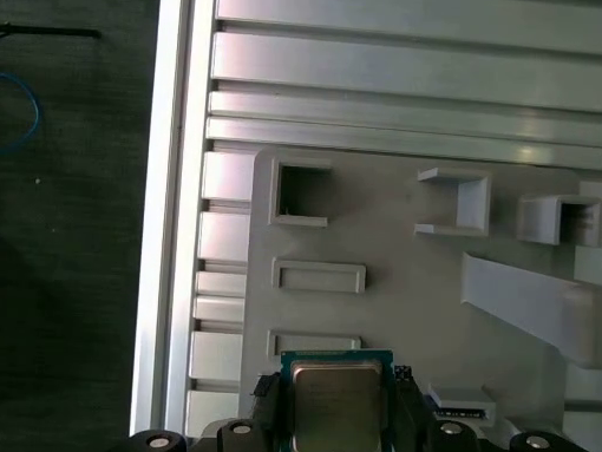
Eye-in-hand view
Let me know the depth of the spot at (557,235). I'd say 26.9 cm.
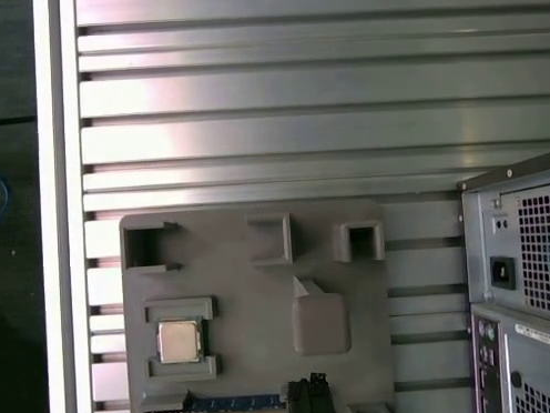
Let me know the depth of the long thin memory stick at (226,404). I'd say 33.9 cm.
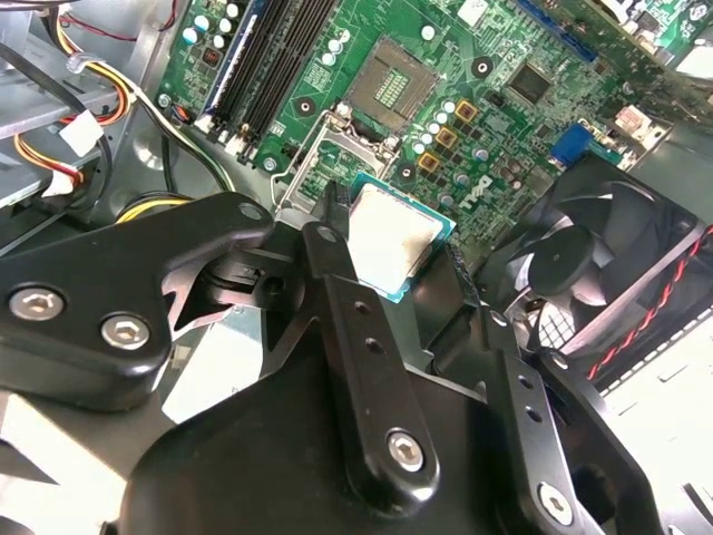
Let me know the depth of the cpu at (394,237). I'd say 15.2 cm.
